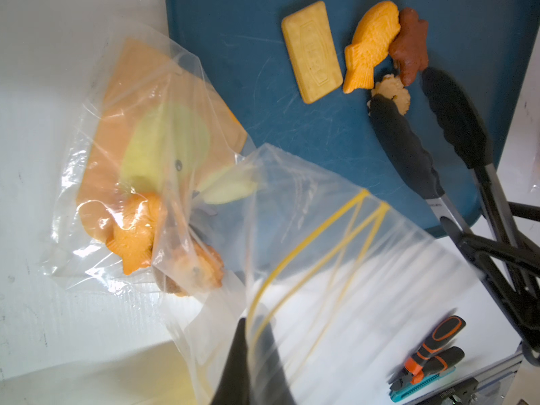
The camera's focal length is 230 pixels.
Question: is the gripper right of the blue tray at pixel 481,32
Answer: No

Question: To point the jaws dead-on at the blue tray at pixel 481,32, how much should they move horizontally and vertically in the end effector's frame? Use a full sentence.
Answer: The gripper should go 22.7 cm to the right and 12.7 cm up.

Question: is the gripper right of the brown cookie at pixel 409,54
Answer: No

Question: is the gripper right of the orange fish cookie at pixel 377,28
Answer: No

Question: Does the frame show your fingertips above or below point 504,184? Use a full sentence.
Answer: In the frame, the fingertips are below point 504,184.

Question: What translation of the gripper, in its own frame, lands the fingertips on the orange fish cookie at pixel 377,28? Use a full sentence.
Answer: It's 9.6 cm to the right, 12.1 cm up and 15.0 cm forward in the gripper's frame.

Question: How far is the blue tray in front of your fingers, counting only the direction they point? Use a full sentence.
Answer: To be level with the blue tray, the gripper must still advance 21.0 cm.

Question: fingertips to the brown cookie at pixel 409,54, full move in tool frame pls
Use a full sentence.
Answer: It's 12.8 cm to the right, 10.6 cm up and 15.6 cm forward in the gripper's frame.

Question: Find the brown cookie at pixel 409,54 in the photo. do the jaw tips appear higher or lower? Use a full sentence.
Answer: The jaw tips are lower in the photo.

